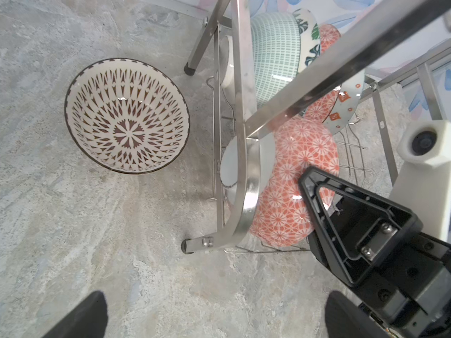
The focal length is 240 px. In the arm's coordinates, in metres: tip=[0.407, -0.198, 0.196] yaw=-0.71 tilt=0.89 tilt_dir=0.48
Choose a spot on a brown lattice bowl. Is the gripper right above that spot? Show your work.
Brown lattice bowl: pixel (127, 114)
Spot straight below the gripper: (144, 276)
Error right in the picture ~ -0.037 m
Error up in the picture ~ 0.163 m
Picture right, in the arm's axes = (cos(yaw), sin(yaw)) = (cos(-0.71), sin(-0.71)) = (0.758, -0.652)
Picture up, in the arm's axes = (-sin(yaw), cos(yaw)) = (0.652, 0.758)
Move = error right * picture right + error up * picture up = -0.037 * (0.758, -0.652) + 0.163 * (0.652, 0.758) = (0.078, 0.148) m
Goal = tip + move = (0.407, -0.198) + (0.078, 0.148) = (0.485, -0.050) m
Distance to move = sqrt(0.078**2 + 0.148**2) = 0.167 m
Lined up (within 0.02 m)? 0.167 >= 0.02, so no
